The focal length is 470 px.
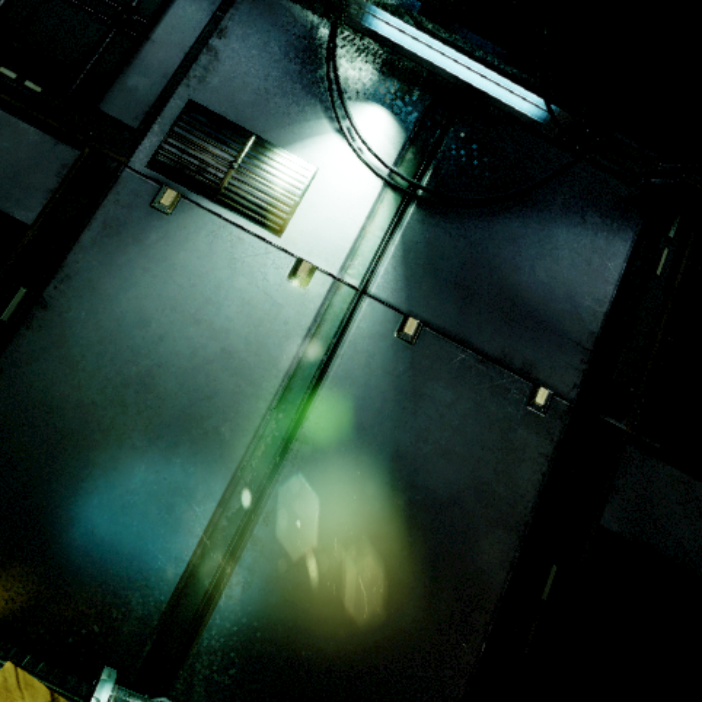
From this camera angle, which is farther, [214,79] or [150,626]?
[214,79]

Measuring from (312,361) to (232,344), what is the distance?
0.52 m

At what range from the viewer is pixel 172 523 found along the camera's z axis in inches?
107

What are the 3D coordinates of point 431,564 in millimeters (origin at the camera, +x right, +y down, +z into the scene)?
(478, 1290, 3037)

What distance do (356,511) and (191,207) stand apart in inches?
86.0

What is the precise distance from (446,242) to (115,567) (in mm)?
2871

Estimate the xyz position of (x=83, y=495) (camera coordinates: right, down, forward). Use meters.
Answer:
(-1.54, 0.83, 2.63)

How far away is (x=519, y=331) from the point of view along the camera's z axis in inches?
130

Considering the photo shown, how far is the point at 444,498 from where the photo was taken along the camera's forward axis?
3.09 m

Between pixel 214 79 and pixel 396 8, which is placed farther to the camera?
pixel 214 79

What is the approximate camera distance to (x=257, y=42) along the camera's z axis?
3.07m

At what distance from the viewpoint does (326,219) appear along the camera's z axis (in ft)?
10.1

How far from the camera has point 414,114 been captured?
3.28 meters

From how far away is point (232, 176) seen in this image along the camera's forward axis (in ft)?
9.65

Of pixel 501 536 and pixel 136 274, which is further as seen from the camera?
pixel 501 536

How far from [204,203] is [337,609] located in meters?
2.63

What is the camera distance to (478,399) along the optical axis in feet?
10.5

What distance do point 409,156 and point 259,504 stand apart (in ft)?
8.27

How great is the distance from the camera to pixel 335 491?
294 centimetres

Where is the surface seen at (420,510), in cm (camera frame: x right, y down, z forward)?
(41, 98, 305)

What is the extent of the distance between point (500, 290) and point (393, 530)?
1.73 metres
